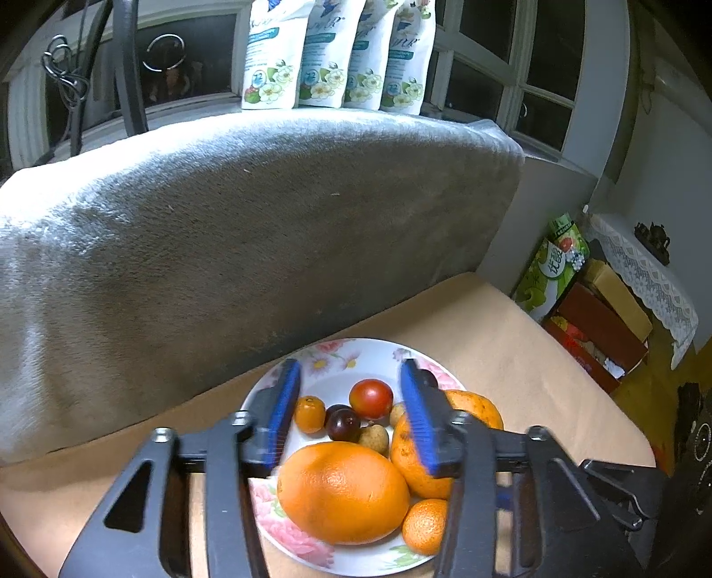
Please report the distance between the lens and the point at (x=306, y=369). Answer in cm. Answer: 20.1 centimeters
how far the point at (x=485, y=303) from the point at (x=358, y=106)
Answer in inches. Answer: 12.0 inches
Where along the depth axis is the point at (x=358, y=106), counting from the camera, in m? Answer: 0.302 meters
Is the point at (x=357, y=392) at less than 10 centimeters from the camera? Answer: No
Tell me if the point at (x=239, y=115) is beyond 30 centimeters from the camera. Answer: No
